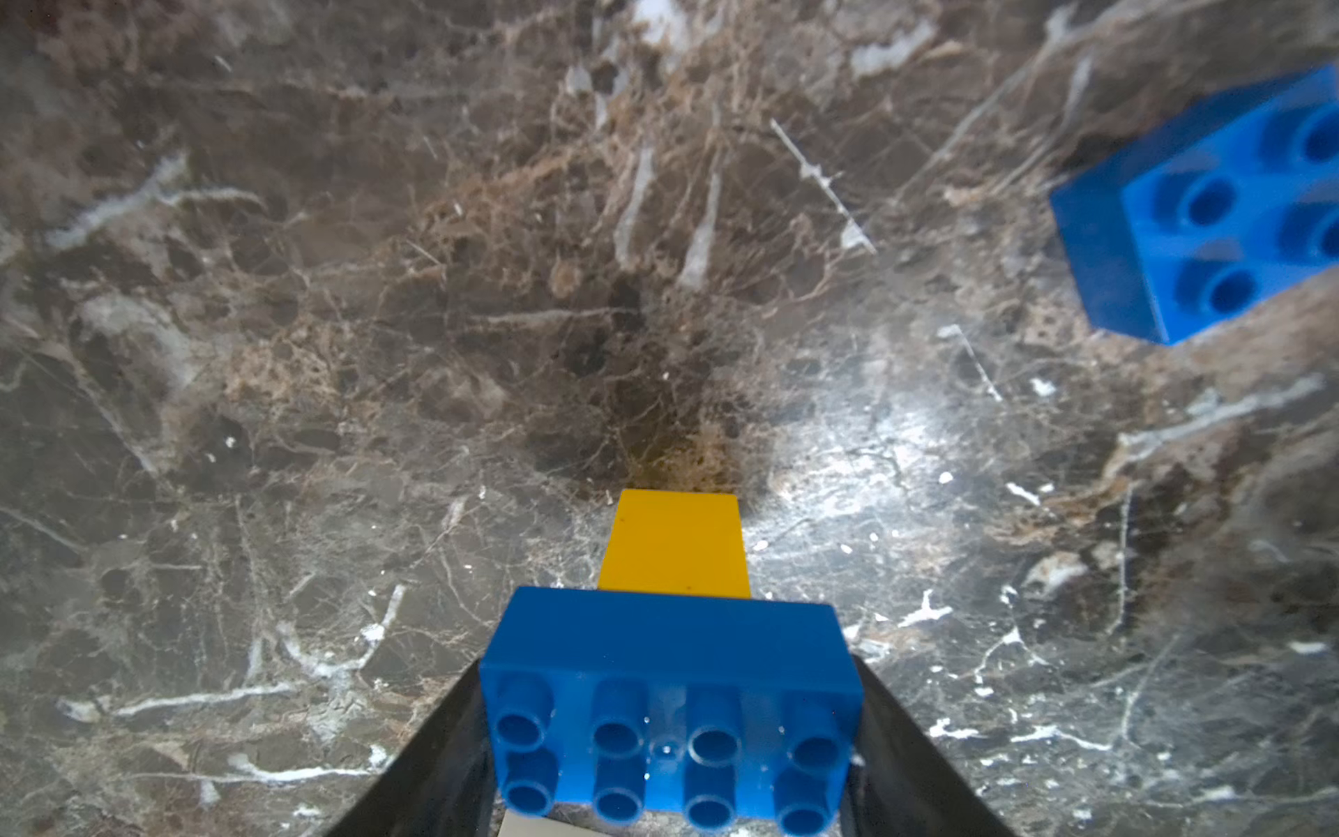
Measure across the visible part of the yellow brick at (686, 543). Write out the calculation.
Physical size ≈ 3.2 cm
Edges: (609, 539), (744, 546)
Size in the image = √((744 − 609)² + (546 − 539)²) = 135 px
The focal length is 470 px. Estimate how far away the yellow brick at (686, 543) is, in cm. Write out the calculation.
Distance from the camera = focal length × physical size ÷ size in the image = 470 × 3.2 ÷ 135 = 11.1 cm
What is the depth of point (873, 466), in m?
0.123
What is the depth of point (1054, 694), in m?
0.145
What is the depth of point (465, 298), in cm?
11.6
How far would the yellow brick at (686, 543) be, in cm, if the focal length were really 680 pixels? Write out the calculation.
Distance from the camera = focal length × physical size ÷ size in the image = 680 × 3.2 ÷ 135 = 16.1 cm
